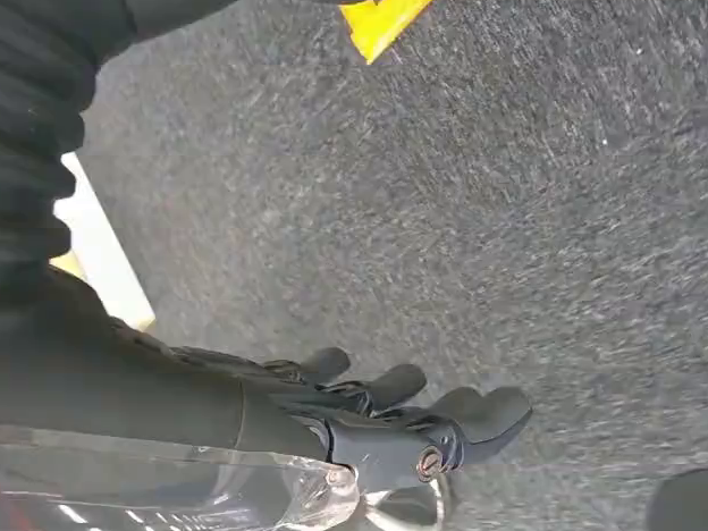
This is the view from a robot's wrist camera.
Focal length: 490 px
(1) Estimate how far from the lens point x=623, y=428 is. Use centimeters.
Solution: 69.8 cm
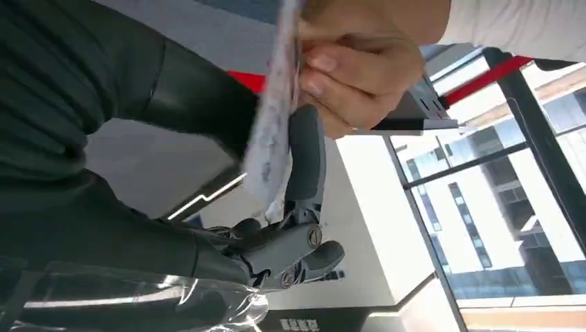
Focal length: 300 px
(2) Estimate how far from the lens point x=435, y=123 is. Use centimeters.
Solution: 97.8 cm
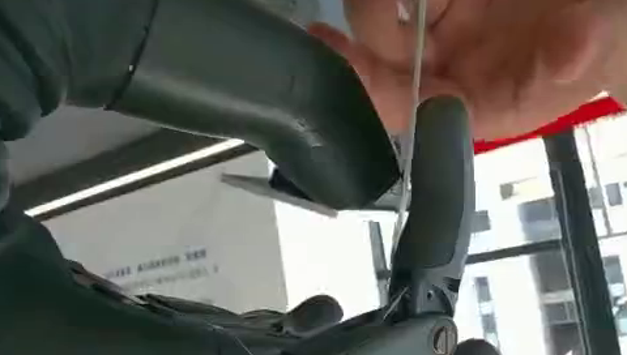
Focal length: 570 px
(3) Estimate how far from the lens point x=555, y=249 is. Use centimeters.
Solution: 324.4 cm
